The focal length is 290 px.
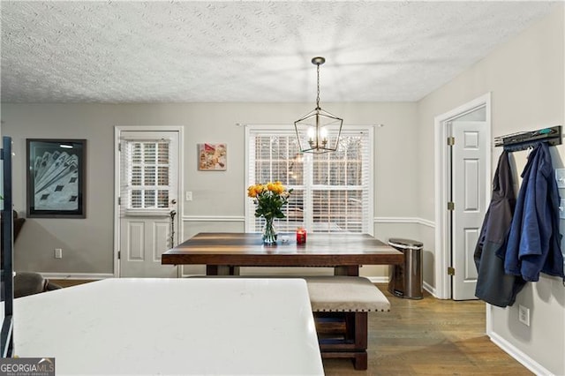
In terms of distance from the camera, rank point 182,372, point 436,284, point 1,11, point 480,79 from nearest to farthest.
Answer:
1. point 182,372
2. point 1,11
3. point 480,79
4. point 436,284

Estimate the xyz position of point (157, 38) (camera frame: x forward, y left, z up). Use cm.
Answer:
(224, 96, 115)

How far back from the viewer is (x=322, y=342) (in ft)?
6.87

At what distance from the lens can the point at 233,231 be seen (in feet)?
12.9

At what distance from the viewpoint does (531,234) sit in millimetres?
1854

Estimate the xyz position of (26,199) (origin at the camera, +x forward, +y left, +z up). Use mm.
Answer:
(3924, 3442, -161)

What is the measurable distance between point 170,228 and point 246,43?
8.58 ft

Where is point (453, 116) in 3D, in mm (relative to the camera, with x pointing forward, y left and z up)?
(3080, -1806, 751)

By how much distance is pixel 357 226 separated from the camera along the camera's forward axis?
3.93 metres

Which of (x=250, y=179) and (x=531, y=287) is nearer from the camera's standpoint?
(x=531, y=287)

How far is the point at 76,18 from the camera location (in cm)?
200

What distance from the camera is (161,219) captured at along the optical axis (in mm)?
3920

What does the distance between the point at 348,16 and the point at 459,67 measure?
4.90 feet

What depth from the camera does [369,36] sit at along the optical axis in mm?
2191

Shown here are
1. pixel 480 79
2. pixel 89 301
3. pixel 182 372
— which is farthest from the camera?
pixel 480 79

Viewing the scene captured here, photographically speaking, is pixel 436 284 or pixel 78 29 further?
pixel 436 284

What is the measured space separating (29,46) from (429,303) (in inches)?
176

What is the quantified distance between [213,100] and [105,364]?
3.59 metres

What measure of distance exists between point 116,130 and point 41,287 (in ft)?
8.45

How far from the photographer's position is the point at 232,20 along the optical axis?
6.59 feet

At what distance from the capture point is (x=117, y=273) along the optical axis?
3928 millimetres

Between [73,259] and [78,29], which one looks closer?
[78,29]

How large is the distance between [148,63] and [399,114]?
3035 millimetres
